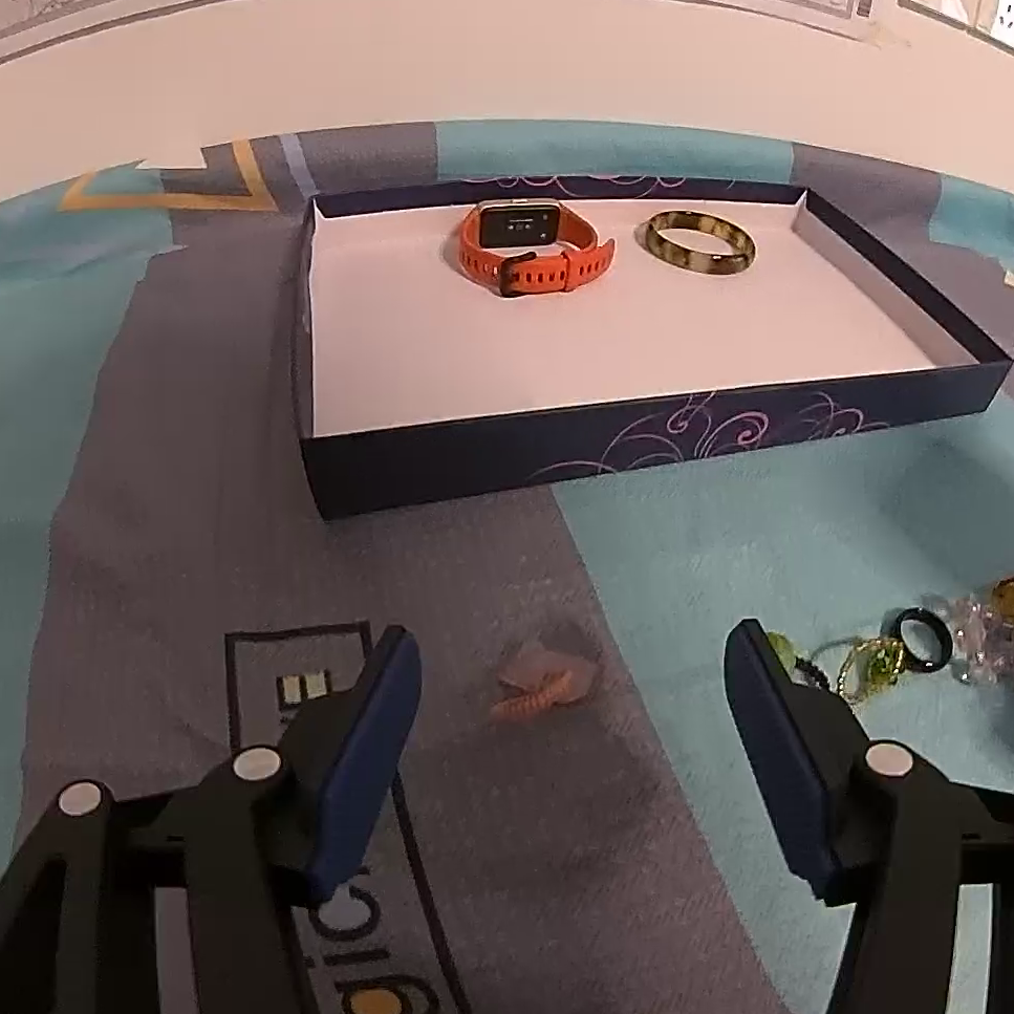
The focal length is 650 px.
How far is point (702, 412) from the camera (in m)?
0.201
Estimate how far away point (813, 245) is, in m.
0.367
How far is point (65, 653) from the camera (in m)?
0.134
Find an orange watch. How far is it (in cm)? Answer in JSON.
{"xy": [500, 227], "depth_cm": 30.2}
